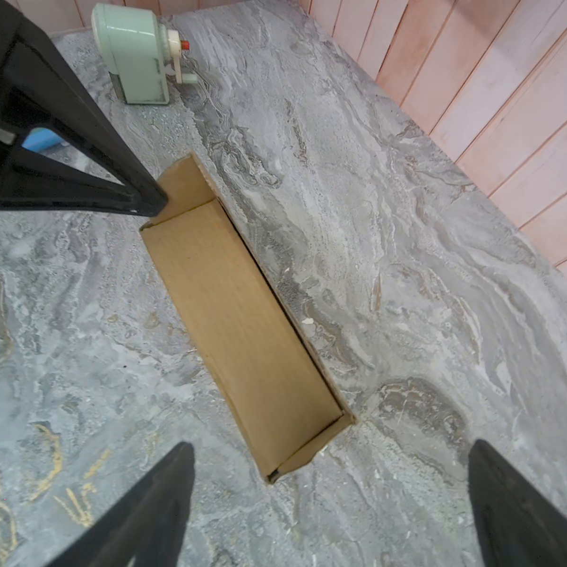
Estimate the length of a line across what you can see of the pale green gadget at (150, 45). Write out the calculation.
Actual size ≈ 8.5 cm
Opposite edges: (106, 63), (178, 35)
Size in pixels = √((178 − 106)² + (63 − 35)²) = 77 px
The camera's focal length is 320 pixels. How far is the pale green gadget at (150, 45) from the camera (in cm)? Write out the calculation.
Distance from the camera = focal length × actual size ÷ size in pixels = 320 × 8.5 ÷ 77 = 35.3 cm
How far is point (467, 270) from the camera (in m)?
0.448
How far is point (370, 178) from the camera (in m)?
0.468
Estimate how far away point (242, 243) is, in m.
0.195
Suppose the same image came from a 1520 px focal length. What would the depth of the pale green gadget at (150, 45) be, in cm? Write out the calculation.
Distance from the camera = focal length × actual size ÷ size in pixels = 1520 × 8.5 ÷ 77 = 167.8 cm
